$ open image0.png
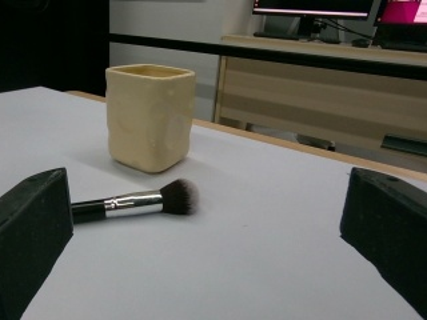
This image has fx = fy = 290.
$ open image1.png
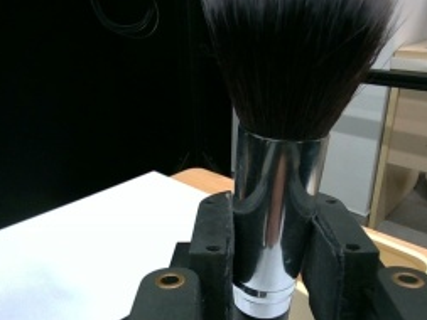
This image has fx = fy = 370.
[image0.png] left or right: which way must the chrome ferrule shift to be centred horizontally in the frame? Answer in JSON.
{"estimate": "right"}
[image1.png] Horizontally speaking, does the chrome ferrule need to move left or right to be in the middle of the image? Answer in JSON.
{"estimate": "left"}
